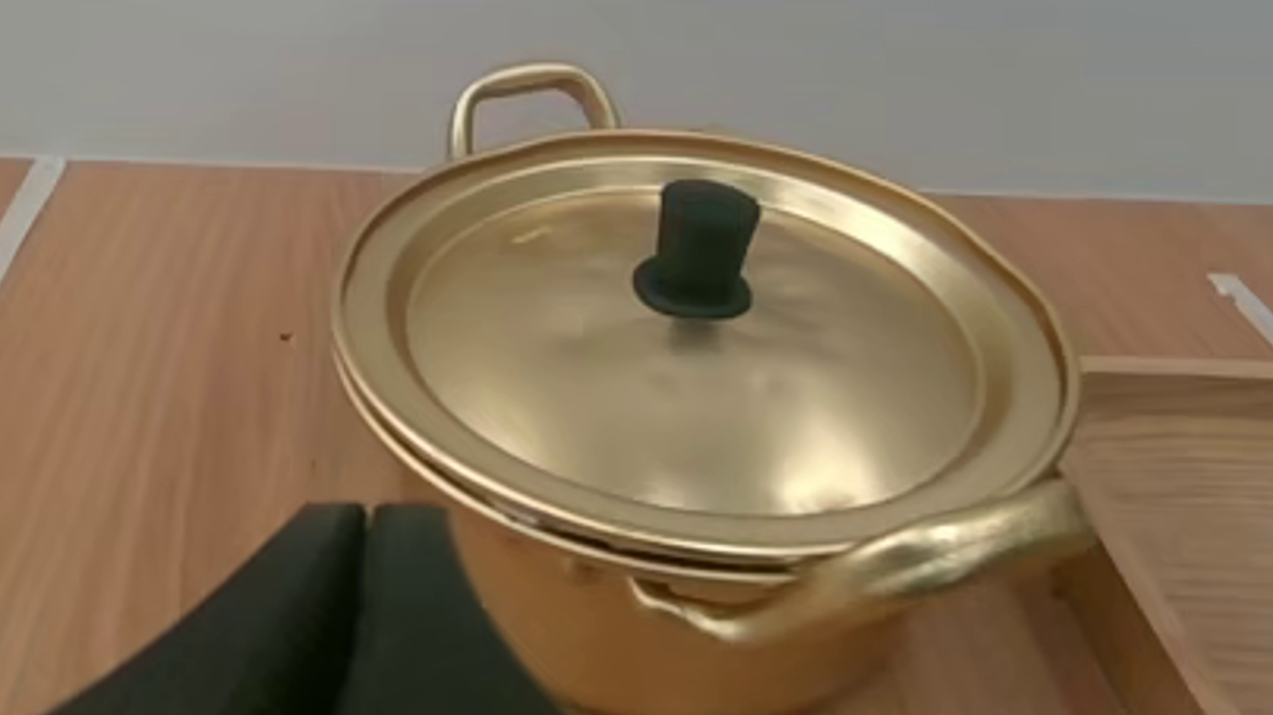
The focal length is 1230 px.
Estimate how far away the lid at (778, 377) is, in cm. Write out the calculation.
Actual span ≈ 16.3 cm
Opposite edges: (366, 229), (1040, 471)
Span in the image = √((1040 - 366)² + (471 - 229)²) = 716 px
Distance = focal length × actual span / span in the image = 1230 × 16.3 / 716 = 28.0 cm
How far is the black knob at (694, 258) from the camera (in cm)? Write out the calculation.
Actual span ≈ 3.0 cm
Opposite edges: (688, 315), (704, 180)
Span in the image = √((704 - 688)² + (315 - 180)²) = 136 px
Distance = focal length × actual span / span in the image = 1230 × 3.0 / 136 = 27.1 cm
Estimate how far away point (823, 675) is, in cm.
26.1
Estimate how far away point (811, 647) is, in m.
0.25
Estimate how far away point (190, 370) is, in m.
0.38
